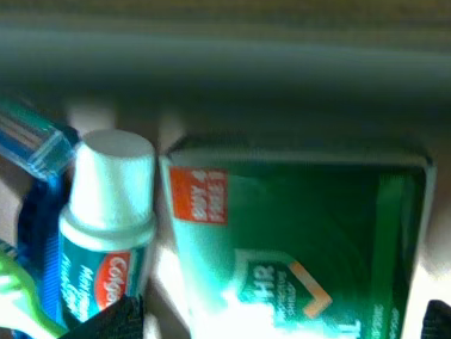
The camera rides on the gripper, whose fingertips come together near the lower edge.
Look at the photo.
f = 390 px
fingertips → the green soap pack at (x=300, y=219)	1.3 inches
